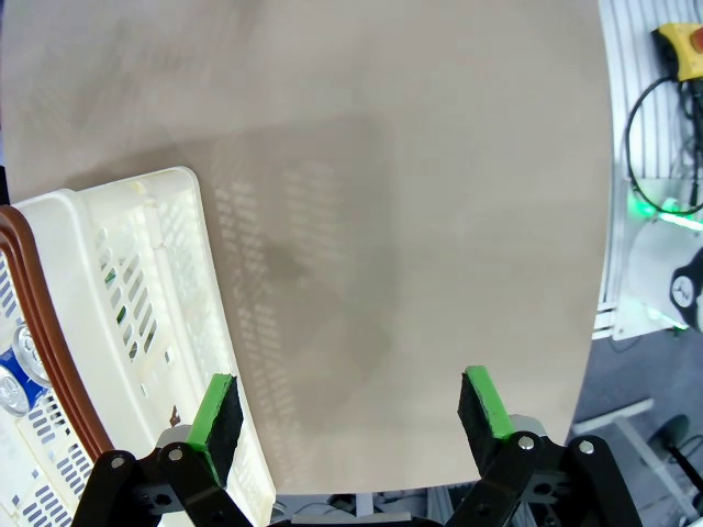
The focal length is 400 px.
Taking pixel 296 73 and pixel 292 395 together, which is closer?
pixel 296 73

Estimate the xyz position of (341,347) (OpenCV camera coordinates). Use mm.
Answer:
(-8, 69, 355)

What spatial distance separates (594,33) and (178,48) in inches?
14.22

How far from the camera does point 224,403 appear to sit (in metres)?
0.118

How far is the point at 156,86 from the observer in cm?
28.0

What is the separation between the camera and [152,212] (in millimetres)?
224

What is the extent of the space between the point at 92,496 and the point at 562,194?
367 mm

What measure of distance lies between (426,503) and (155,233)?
5.679ft

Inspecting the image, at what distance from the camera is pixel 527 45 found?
27.1cm

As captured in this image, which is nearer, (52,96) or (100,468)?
(100,468)

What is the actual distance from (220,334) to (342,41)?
26.3cm

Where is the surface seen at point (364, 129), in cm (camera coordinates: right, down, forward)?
(1.1, -11.0, 29.5)

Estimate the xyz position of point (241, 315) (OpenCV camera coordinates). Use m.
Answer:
(-0.097, 0.040, 0.345)

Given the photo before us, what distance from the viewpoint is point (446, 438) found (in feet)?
1.291

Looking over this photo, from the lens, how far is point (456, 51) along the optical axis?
27.5 cm

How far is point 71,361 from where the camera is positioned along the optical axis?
13.5cm

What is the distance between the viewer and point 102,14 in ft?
0.833

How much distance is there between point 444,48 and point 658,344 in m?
1.865

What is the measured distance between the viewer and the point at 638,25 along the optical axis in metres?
0.366

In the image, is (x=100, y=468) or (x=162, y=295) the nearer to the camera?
(x=100, y=468)

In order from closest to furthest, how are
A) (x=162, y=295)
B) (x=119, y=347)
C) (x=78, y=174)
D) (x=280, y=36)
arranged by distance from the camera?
(x=119, y=347) → (x=162, y=295) → (x=280, y=36) → (x=78, y=174)

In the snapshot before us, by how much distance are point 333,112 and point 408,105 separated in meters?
0.058

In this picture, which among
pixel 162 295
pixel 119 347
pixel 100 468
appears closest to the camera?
pixel 100 468
